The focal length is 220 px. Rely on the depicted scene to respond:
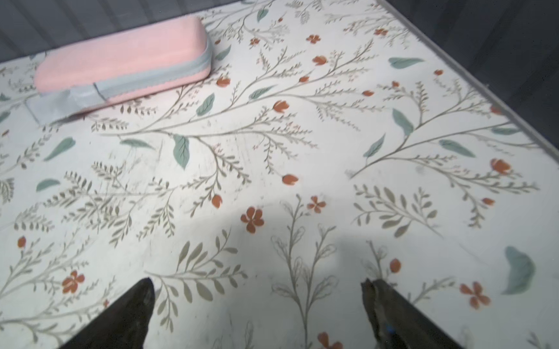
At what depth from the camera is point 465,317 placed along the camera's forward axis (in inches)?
4.77

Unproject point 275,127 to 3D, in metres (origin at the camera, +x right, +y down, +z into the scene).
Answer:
(-0.004, -0.039, 0.192)

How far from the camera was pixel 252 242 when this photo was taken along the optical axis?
145 mm

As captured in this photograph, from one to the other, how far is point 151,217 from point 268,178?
91 millimetres

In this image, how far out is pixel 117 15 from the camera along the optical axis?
1.100 ft

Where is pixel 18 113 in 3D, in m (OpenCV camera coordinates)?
(-0.301, -0.065, 0.227)

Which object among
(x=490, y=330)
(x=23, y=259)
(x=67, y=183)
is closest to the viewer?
(x=490, y=330)

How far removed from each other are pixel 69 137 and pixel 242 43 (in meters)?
0.21

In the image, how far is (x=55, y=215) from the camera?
0.16 metres

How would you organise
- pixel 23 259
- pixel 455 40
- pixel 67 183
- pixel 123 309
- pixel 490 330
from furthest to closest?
pixel 455 40, pixel 67 183, pixel 23 259, pixel 490 330, pixel 123 309

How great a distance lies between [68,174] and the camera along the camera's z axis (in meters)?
0.18

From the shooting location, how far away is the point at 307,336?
120mm

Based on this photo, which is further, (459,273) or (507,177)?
(507,177)

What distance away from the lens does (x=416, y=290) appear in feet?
0.42

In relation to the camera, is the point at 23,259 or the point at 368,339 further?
the point at 23,259

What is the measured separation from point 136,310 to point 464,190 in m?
0.20

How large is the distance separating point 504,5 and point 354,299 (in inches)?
11.25

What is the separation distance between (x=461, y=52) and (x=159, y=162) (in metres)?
0.34

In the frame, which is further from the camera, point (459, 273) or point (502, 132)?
point (502, 132)

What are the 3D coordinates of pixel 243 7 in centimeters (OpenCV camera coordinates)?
(-5.5, -23.0, 31.1)

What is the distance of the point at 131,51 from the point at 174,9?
8.32 inches

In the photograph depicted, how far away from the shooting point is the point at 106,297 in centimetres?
13.2

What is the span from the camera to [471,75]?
0.827 ft
